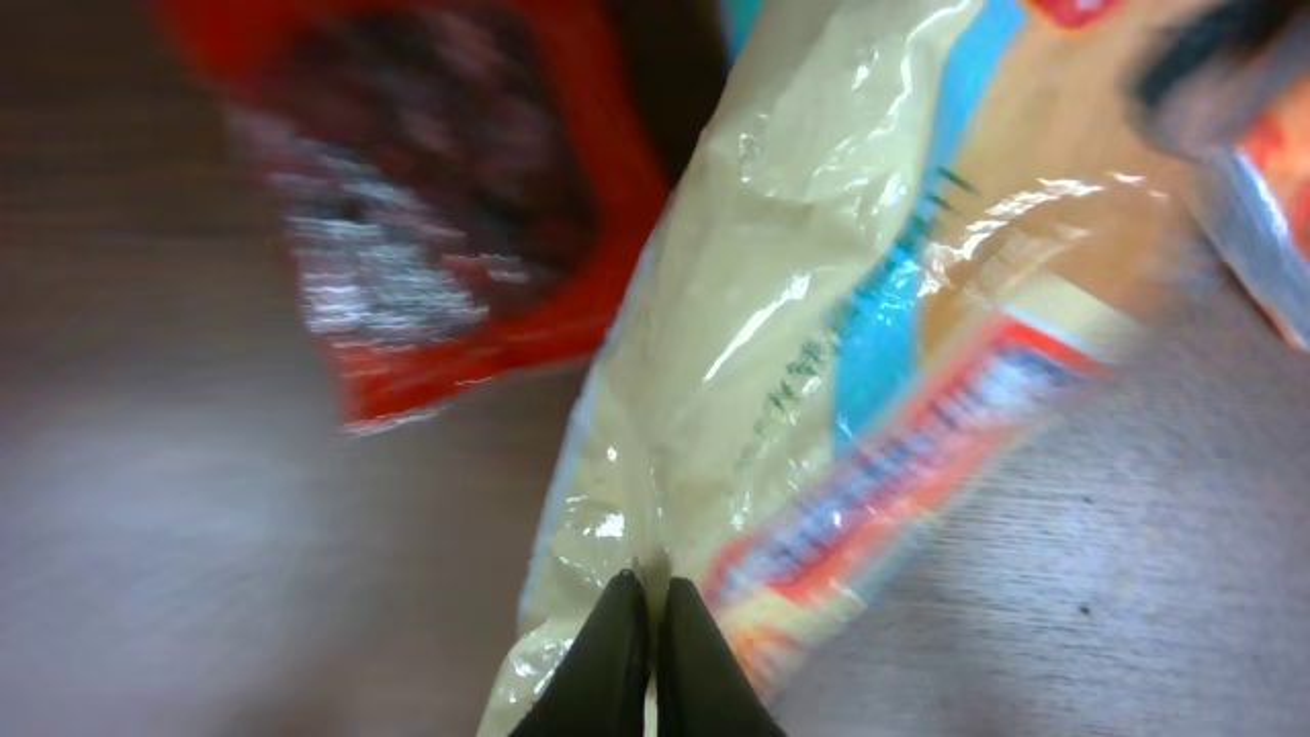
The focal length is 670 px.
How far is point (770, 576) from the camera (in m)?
0.219
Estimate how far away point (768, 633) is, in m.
0.226
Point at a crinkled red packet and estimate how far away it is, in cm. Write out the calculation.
Location: (443, 142)
Opposite edges: (280, 210), (626, 89)
Size in pixels = sqrt((626 - 280)**2 + (210 - 89)**2) = 367 px
Actual size ~ 8.9 cm
Depth = focal length * actual size / size in pixels = 670 * 8.9 / 367 = 16.2 cm
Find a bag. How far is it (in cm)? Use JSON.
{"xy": [911, 267], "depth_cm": 18.5}
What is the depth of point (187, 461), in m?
0.219
